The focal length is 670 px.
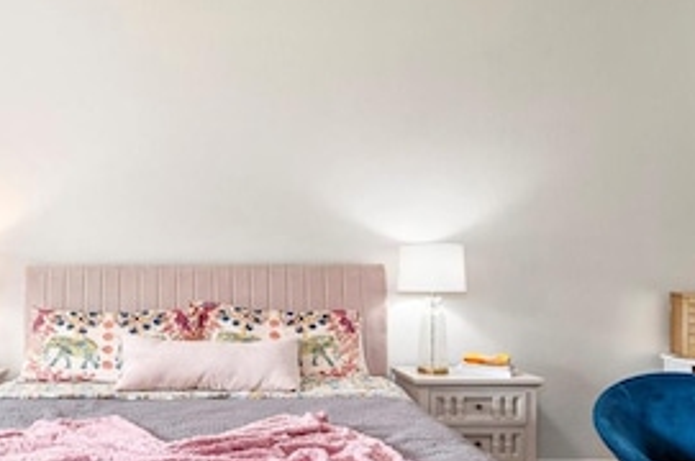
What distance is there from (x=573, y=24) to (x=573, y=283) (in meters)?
1.44

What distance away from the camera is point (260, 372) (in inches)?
118

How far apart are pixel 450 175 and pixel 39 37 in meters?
2.42

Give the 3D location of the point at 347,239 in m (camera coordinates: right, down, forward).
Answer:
(-0.04, 0.05, 3.84)

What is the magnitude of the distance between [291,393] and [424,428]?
28.4 inches

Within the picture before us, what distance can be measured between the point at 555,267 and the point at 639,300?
1.63 feet

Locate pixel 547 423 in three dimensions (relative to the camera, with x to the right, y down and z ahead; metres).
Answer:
(1.05, 1.08, 4.02)

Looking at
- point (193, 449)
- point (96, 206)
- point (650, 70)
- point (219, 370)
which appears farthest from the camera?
point (650, 70)

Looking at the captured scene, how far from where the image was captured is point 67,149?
3.50m

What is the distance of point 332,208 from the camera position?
3825 mm

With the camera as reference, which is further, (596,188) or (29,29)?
(596,188)

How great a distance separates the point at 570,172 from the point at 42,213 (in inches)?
116

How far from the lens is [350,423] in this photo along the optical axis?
2515 mm

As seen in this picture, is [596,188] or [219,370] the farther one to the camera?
[596,188]

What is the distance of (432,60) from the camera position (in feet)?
13.0

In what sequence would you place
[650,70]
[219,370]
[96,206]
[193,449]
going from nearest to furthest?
1. [193,449]
2. [219,370]
3. [96,206]
4. [650,70]

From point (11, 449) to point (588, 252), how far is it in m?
3.25

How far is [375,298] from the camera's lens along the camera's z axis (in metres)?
3.78

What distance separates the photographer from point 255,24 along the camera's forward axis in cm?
374

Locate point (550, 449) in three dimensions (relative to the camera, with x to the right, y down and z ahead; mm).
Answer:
(1062, 1224, 4025)

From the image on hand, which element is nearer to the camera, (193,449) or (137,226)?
(193,449)

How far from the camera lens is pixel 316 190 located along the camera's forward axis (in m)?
3.81

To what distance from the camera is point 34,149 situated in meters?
3.46
